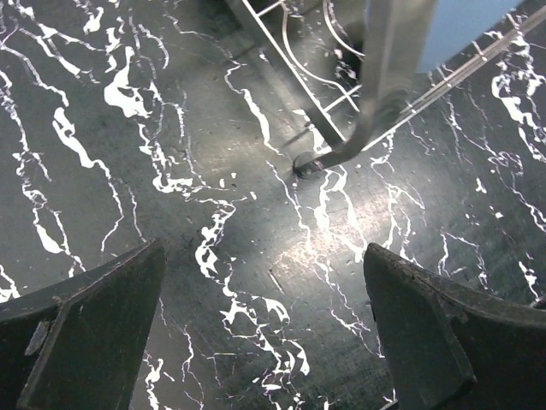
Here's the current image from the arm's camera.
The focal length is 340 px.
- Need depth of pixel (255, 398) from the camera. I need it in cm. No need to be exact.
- 29 centimetres
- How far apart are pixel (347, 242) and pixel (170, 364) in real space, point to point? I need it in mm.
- 184 millimetres
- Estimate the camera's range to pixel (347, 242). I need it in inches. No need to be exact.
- 12 inches
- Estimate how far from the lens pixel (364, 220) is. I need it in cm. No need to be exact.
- 30 centimetres
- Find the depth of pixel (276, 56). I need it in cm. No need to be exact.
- 22 centimetres
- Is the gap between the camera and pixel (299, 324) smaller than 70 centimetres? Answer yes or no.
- yes
